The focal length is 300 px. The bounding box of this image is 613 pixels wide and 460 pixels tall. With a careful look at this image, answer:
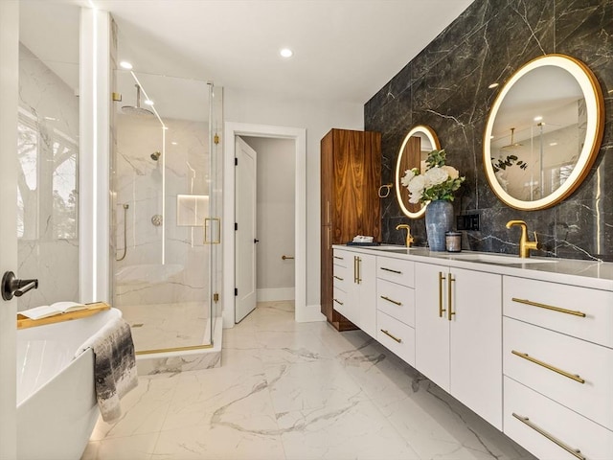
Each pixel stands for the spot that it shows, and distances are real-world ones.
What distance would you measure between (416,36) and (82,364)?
2.94 metres

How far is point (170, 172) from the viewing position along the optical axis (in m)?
3.08

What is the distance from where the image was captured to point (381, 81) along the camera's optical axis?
124 inches

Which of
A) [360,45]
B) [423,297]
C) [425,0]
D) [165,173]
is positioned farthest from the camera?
[165,173]

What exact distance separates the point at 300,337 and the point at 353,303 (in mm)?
700

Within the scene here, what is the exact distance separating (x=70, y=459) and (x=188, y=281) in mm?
2157

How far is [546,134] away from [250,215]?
3.00 m

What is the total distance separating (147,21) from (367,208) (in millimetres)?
2465

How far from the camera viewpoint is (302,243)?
345 centimetres

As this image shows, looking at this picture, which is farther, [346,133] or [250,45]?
[346,133]

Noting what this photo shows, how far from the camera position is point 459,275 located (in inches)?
54.5

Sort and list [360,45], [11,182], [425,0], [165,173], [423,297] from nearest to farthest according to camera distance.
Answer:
[11,182]
[423,297]
[425,0]
[360,45]
[165,173]

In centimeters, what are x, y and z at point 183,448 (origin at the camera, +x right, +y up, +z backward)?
(-58, -103, -143)

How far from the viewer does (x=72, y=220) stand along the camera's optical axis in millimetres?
2236

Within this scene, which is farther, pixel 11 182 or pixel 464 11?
pixel 464 11

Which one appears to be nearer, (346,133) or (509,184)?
(509,184)

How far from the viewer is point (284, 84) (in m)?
3.17

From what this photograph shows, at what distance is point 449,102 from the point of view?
7.43 ft

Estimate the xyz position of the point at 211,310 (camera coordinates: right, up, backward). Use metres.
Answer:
(-0.90, -0.75, -2.86)

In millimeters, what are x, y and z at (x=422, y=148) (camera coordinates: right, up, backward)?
(986, 694, -2578)

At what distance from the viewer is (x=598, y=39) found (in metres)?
1.33

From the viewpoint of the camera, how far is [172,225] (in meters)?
3.12

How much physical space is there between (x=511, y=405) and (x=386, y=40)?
2.55 metres
